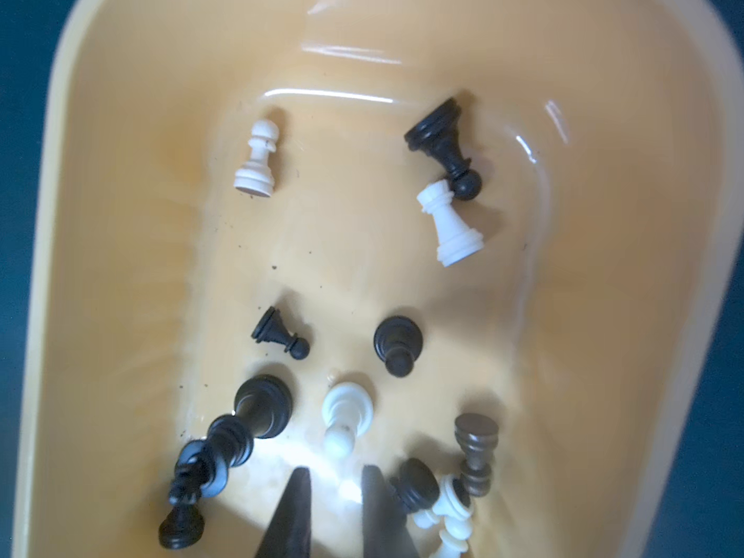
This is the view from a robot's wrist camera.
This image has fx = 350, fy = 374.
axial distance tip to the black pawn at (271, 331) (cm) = 6
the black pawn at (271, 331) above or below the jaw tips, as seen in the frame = above
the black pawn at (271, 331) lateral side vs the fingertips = left
